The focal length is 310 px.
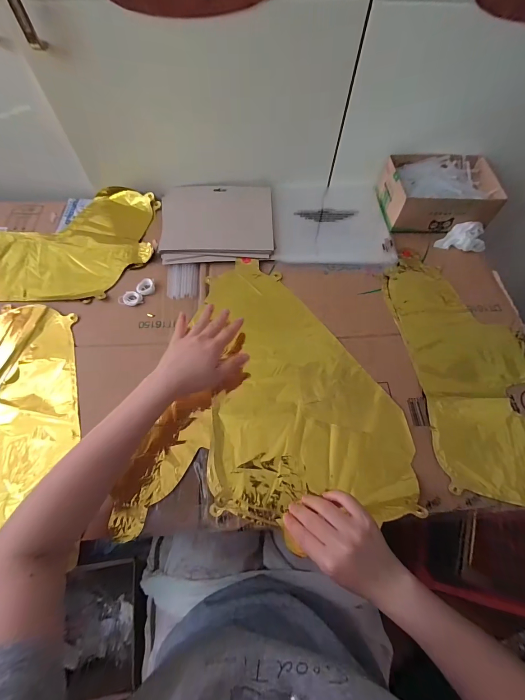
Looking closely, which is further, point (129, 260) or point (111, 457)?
point (129, 260)

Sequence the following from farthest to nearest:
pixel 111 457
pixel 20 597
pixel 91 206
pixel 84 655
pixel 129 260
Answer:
pixel 84 655 > pixel 91 206 > pixel 129 260 > pixel 111 457 > pixel 20 597

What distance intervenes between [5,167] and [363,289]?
1054 millimetres

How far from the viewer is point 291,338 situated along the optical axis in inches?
18.67

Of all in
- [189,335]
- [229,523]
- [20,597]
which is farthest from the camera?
[189,335]

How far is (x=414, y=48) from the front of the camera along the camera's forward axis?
1.526ft

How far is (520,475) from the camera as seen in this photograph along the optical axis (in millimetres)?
408

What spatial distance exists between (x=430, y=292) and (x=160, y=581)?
2.132ft

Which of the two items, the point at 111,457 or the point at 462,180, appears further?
the point at 462,180

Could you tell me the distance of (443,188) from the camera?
21.45 inches

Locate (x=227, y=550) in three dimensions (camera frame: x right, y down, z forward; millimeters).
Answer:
(-55, 311, 483)

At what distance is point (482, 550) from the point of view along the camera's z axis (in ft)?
2.452

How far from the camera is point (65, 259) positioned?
53.6cm

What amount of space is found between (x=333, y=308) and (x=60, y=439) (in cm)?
43.1

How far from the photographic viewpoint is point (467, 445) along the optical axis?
16.42 inches

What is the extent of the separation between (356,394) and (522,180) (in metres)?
0.652

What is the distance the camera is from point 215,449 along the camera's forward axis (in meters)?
0.405

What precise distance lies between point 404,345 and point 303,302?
0.555 ft

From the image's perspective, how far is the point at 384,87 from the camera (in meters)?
0.508

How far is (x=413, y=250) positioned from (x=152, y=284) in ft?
1.500

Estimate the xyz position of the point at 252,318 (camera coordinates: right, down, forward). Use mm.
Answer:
(-16, -49, 491)

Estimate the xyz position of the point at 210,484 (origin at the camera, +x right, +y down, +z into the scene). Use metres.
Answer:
(-0.066, 0.169, 0.391)

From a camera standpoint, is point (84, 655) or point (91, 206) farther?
point (84, 655)
